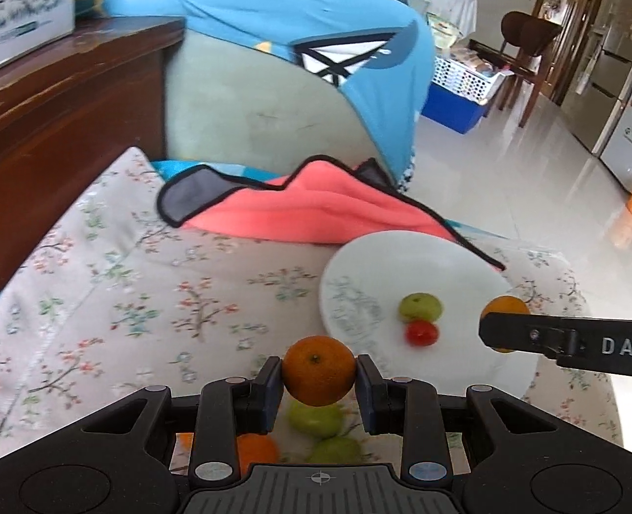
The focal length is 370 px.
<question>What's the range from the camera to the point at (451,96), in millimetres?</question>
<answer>1562 millimetres</answer>
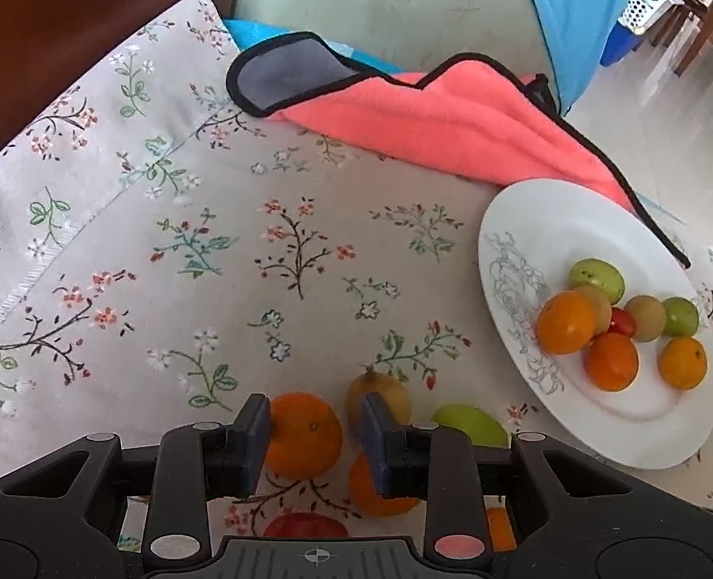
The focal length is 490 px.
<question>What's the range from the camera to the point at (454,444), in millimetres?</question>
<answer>95 millimetres</answer>
